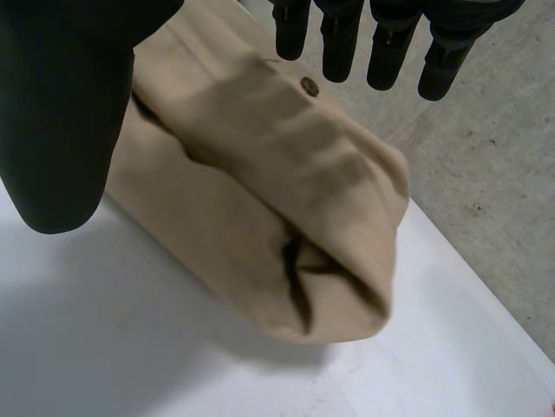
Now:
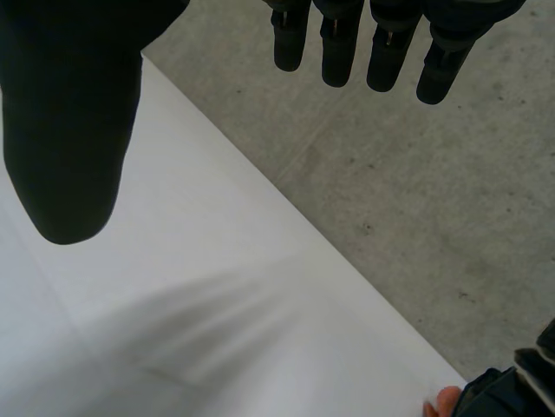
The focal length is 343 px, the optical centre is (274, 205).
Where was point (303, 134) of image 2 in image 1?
[415, 101]
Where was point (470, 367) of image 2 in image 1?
out of view
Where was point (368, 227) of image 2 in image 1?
[479, 208]
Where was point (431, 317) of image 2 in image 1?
[544, 316]
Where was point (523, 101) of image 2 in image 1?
out of view
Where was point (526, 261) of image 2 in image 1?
out of view
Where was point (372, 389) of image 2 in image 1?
[502, 375]
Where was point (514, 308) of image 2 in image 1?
out of view
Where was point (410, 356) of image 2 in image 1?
[525, 352]
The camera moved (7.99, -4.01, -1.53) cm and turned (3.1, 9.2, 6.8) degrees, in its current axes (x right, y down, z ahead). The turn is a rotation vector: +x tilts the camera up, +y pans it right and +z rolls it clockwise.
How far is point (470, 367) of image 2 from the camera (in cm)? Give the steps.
Same point in image 1: out of view, so can't triangulate
Estimated depth ≈ 59.6 cm
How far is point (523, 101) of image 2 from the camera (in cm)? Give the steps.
Same point in image 1: out of view, so can't triangulate
Estimated depth ≈ 55.6 cm
